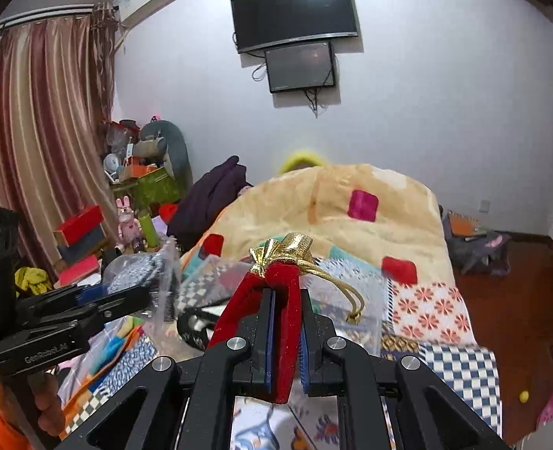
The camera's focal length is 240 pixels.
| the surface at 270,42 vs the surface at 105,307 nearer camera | the surface at 105,307 |
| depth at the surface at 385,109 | 1184 millimetres |
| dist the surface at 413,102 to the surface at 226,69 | 1198 millimetres |
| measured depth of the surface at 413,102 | 1098 millimetres |
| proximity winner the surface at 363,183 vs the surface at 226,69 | the surface at 363,183 |
